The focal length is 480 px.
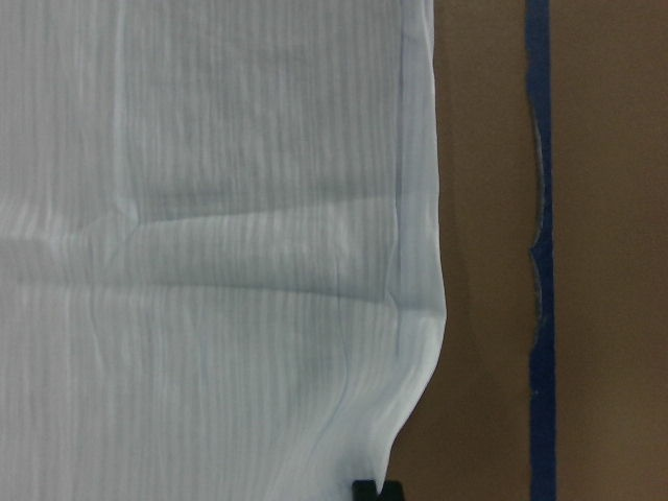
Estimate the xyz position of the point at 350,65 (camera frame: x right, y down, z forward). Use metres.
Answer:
(0.006, -0.076, 0.199)

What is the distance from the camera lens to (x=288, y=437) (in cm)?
19.6

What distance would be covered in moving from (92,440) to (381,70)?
19.7 cm

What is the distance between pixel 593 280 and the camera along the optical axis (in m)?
0.189

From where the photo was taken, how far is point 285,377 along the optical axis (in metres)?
0.197

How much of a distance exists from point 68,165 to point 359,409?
160 millimetres

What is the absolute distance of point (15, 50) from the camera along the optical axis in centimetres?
20.9

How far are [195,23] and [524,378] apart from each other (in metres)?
0.199

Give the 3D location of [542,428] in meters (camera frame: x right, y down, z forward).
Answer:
(0.081, 0.070, 0.188)

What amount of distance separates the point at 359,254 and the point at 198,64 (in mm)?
106

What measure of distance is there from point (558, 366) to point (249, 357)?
12.3 centimetres

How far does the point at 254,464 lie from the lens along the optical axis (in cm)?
19.7

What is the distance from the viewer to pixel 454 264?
0.634 ft

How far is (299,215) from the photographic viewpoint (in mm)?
198

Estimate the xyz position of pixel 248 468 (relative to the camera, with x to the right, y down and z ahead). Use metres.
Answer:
(-0.035, 0.090, 0.198)

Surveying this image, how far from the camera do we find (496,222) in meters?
0.192

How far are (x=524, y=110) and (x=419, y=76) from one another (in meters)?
0.044

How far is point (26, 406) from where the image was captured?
0.676 ft
